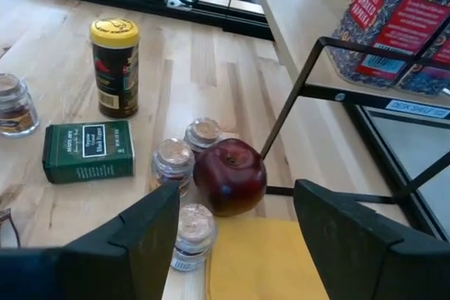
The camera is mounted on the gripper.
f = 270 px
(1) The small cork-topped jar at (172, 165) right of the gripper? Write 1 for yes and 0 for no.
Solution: 0
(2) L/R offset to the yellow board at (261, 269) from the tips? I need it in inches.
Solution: Roughly 1.3in to the right.
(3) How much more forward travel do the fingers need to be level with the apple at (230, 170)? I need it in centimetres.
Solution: The apple at (230, 170) is 11.5cm ahead.
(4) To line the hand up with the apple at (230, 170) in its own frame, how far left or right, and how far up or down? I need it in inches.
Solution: Go 0.2in to the right and 1.7in down.
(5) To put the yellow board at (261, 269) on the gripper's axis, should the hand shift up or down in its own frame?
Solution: Move down.
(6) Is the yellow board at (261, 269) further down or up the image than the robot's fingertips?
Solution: The yellow board at (261, 269) is further down in the image.
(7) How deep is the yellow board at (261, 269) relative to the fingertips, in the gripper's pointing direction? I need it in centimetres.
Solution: 9.4cm from the fingertips.
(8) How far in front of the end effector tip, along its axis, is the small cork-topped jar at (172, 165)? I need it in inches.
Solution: 4.9in or so.
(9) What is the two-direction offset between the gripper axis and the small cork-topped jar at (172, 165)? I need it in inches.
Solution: You'd move 1.8in to the left and 1.7in down.
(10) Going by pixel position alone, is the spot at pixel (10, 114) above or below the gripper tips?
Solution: In the 2D image, the spot at pixel (10, 114) is above the gripper tips.
